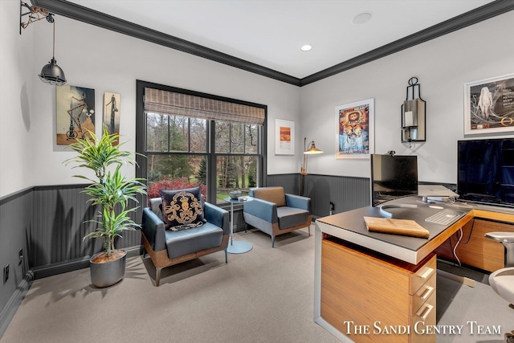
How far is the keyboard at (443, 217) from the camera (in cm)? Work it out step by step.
Edge pixels: (424, 220), (461, 216)
Actual span ~ 28.6 cm
Span in pixels = sqrt((461 - 424)**2 + (220 - 216)**2) = 37 px
Focal length ~ 220 px
Depth = focal length * actual span / span in pixels = 220 * 28.6 / 37 = 170.1 cm
